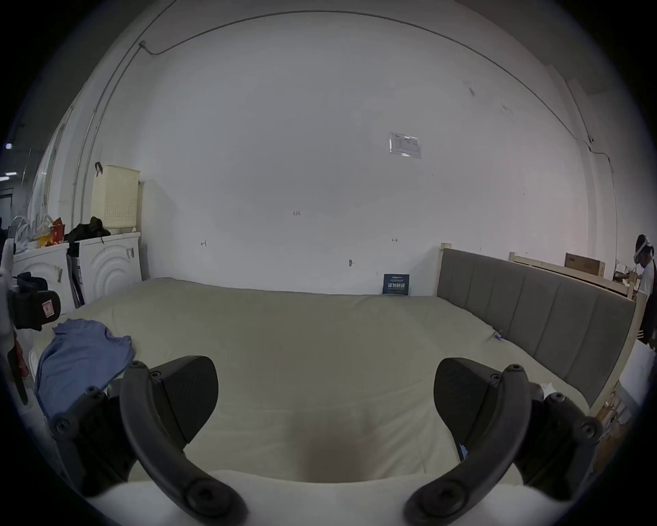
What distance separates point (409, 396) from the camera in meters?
0.37

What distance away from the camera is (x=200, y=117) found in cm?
96.0

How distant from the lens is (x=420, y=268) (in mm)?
1197

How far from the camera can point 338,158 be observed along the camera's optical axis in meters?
1.07

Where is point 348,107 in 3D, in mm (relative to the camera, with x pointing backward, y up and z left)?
(-1003, 1026, -130)

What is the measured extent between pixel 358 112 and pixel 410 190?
618mm

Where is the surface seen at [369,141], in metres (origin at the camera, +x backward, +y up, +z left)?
(-1.054, 0.767, -0.257)

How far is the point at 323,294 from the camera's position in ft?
3.69

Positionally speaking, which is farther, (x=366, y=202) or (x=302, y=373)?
(x=366, y=202)

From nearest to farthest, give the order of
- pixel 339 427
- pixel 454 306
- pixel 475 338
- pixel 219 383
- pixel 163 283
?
1. pixel 339 427
2. pixel 219 383
3. pixel 475 338
4. pixel 454 306
5. pixel 163 283

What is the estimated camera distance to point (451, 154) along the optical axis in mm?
1068

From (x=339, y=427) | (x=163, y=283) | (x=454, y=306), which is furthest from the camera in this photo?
(x=163, y=283)

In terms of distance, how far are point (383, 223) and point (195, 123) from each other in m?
1.55

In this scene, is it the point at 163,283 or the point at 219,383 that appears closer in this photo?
the point at 219,383

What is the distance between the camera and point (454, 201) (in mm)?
1127

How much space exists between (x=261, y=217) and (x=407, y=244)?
92.1cm

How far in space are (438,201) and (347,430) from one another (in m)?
1.32

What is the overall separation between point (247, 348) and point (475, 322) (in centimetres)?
88.0

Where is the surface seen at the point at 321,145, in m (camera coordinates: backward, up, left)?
(-1.052, 0.726, 0.046)

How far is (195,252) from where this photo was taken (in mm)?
1139

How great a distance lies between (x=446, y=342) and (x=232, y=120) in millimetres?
1699

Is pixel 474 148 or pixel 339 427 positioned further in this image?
pixel 474 148

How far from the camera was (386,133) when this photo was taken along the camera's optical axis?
1045 millimetres
